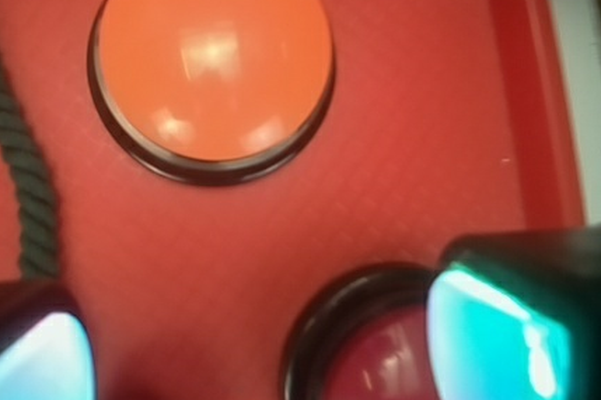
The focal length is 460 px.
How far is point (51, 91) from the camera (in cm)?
16.4
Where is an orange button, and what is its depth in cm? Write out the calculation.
Position in the image: (212, 51)
Edge pixels: (90, 58), (332, 58)
Apparent size = 332 - 90 = 242 px
Actual size ≈ 7.4 cm
Depth = focal length · actual size / apparent size = 460 · 7.4 / 242 = 14.1 cm
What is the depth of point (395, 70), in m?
0.18
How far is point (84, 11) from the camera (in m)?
0.17
